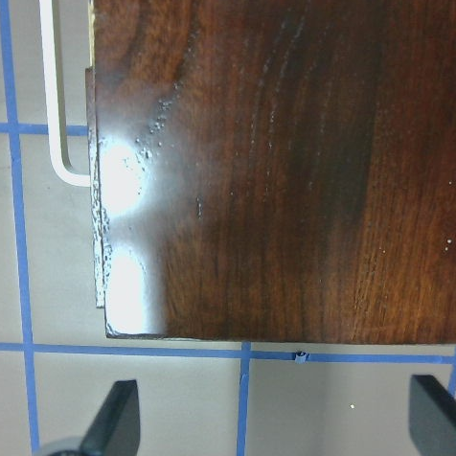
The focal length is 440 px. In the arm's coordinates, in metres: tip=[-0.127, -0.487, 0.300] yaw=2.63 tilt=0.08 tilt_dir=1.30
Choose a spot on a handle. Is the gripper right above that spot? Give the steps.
Handle: pixel (54, 89)
Going straight down, the gripper lands at: (255, 295)
Offset right in the image ≈ -0.120 m
Offset up in the image ≈ 0.120 m
Image right, in the arm's axes = (cos(yaw), sin(yaw)) = (cos(2.63), sin(2.63)) = (-0.872, 0.490)
Image up, in the arm's axes = (-sin(yaw), cos(yaw)) = (-0.490, -0.872)
Move = offset right × image right + offset up × image up = -0.120 × (-0.872, 0.490) + 0.120 × (-0.490, -0.872) = (0.046, -0.163) m
Target = tip + move = (-0.127, -0.487) + (0.046, -0.163) = (-0.081, -0.650) m
Length of the move = √(0.046² + (-0.163)²) = 0.169 m
Lined up (within 0.02 m)? 0.169 ≥ 0.02, so no
